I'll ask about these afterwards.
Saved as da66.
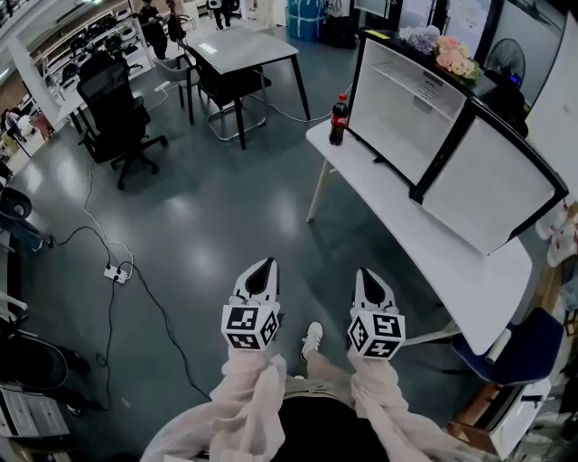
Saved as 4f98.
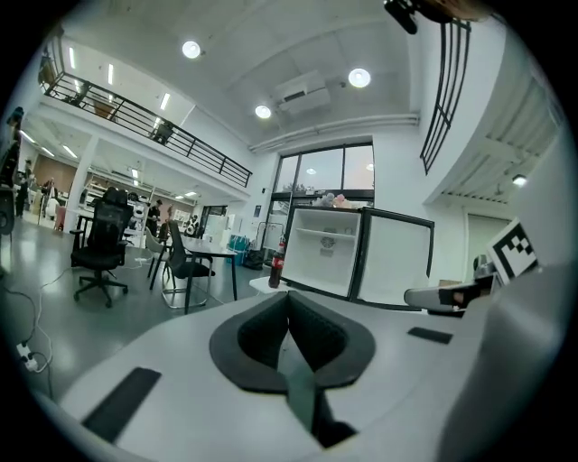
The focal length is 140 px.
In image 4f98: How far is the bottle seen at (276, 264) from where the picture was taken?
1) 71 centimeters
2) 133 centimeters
1

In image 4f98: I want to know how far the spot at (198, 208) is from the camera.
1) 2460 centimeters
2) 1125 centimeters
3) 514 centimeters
3

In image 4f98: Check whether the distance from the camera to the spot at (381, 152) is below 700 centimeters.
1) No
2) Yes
2

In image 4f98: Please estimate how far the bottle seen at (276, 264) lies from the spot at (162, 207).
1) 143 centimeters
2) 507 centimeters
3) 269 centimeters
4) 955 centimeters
2

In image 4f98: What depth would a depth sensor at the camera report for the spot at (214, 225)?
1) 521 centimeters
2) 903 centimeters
1

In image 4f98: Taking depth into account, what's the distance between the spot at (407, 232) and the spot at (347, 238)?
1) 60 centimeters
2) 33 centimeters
2

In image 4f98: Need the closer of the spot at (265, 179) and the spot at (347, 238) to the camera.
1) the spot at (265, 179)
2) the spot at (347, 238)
2

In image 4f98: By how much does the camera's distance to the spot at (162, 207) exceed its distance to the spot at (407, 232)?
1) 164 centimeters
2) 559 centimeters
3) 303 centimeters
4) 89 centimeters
3

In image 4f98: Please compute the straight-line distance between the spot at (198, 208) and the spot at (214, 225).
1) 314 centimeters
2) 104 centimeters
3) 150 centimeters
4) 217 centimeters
2

